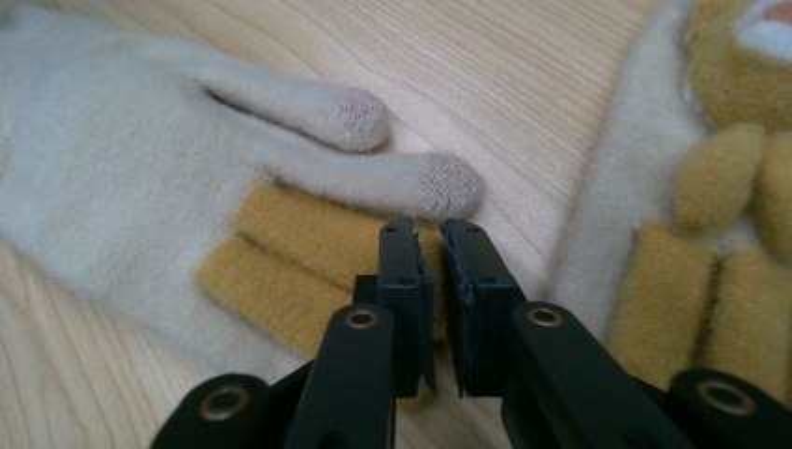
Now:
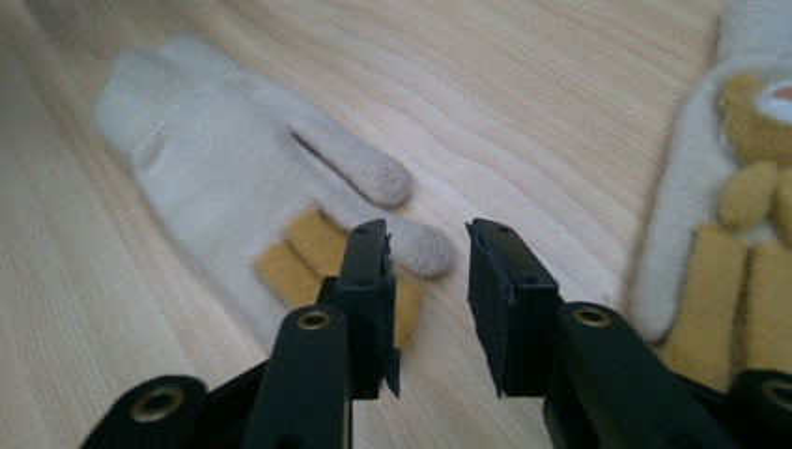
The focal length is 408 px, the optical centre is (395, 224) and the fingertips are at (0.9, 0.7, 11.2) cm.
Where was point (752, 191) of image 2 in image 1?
[723, 171]
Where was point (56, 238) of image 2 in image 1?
out of view
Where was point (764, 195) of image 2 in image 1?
[742, 177]
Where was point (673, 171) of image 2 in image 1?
[611, 141]
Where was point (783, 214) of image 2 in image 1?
[770, 206]
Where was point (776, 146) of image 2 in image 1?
[763, 99]
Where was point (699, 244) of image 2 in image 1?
[641, 254]
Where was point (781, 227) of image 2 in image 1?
[767, 226]
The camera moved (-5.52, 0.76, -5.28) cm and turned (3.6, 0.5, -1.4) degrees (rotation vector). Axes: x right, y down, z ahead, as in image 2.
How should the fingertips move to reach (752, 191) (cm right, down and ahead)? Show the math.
Match in image 1: (723, 171)
Lens distortion: small
Corrected for the turn = (723, 171) rotated by (-3.6, -0.5, 1.4) degrees = (716, 205)
Parallax in x = 716 - 752 = -36 px
Pixels from centre = 716 - 395 = 321 px
Depth = (focal length * move right - pixels from centre * move ahead) / parallax = (408 * (-5.52) - 321 * (-5.28)) / (-36) = (-2252.16 - (-1694.88)) / (-36) = -557.28 / (-36) = 15.5 cm
Right of the camera: about 13.7 cm
Down from the camera: about -1.3 cm
Offset = (right, down, depth) - fingertips = (13.7, -1.3, 15.5) - (0.9, 0.7, 11.2) = (12.8, -2.0, 4.3) cm
Between the fingers? no
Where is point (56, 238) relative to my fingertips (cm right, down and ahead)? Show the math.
Match in image 1: out of view, so can't triangulate
Depth by eye: about 19.7 cm
Right of the camera = (x - centre x) * depth / focal length = (56 - 395) * 19.7 / 408 = -16.4 cm
Down from the camera = (y - centre y) * depth / focal length = (238 - 224) * 19.7 / 408 = 0.7 cm
Offset = (right, down, depth) - fingertips = (-16.4, 0.7, 19.7) - (0.9, 0.7, 11.2) = (-17.3, 0.0, 8.5) cm
Between the fingers? no
